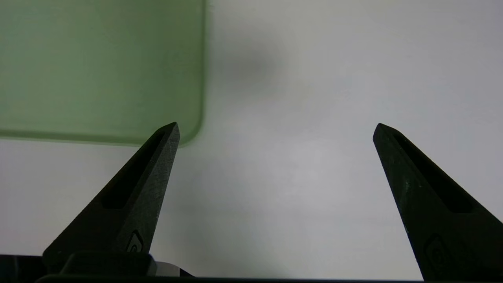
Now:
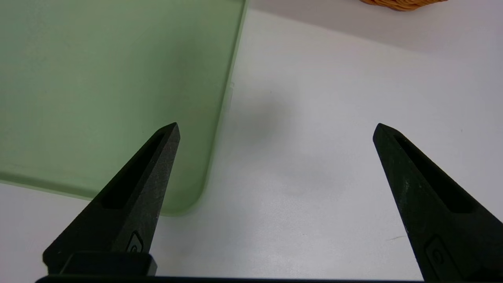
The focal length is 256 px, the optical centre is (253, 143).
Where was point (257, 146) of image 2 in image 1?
[243, 71]
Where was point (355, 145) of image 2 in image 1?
[341, 54]
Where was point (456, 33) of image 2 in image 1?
out of view
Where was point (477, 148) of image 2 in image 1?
[471, 37]
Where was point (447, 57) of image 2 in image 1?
out of view
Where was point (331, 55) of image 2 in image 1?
out of view
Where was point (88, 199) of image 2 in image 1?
[97, 146]
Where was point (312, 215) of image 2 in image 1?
[304, 129]
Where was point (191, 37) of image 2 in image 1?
out of view
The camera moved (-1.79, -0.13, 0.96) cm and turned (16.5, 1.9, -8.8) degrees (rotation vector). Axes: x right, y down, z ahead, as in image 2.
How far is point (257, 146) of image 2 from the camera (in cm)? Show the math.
Same point in image 1: (243, 71)
Lens distortion: small
Without the rotation = (243, 71) rotated by (-16.5, -1.9, 8.8) degrees = (240, 145)
Disparity in x = 240 - 257 = -17 px
Pixels from centre = 240 - 253 = -13 px
Depth = (focal length * move right - pixels from centre * move ahead) / disparity = (256 * (-1.79) - (-13) * 0.96) / (-17) = (-458.24 - (-12.48)) / (-17) = -445.76 / (-17) = 26.2 cm
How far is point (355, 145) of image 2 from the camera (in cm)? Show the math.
Same point in image 1: (341, 54)
Lens distortion: small
Without the rotation = (341, 54) rotated by (-16.5, -1.9, 8.8) degrees = (334, 144)
Disparity in x = 334 - 355 = -21 px
Pixels from centre = 334 - 253 = 81 px
Depth = (focal length * move right - pixels from centre * move ahead) / disparity = (256 * (-1.79) - 81 * 0.96) / (-21) = (-458.24 - 77.76) / (-21) = -536 / (-21) = 25.5 cm
